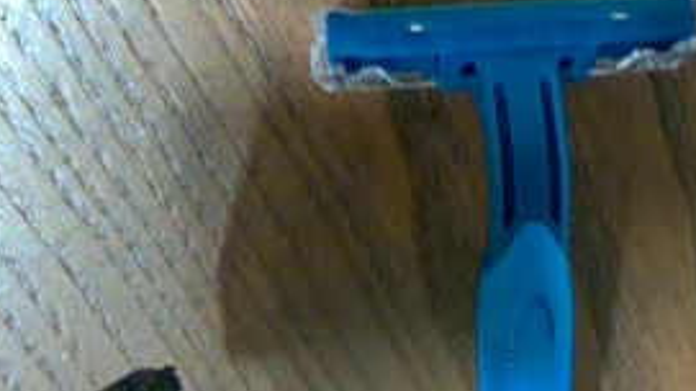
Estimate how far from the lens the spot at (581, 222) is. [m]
I'd say 0.109 metres.
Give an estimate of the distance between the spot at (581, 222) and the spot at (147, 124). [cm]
I'd say 5.6 centimetres.
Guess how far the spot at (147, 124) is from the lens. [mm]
That's 103 millimetres.
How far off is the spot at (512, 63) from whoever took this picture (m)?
I'd say 0.091 metres.
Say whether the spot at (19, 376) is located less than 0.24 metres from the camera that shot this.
Yes
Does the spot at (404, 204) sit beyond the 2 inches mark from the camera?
Yes
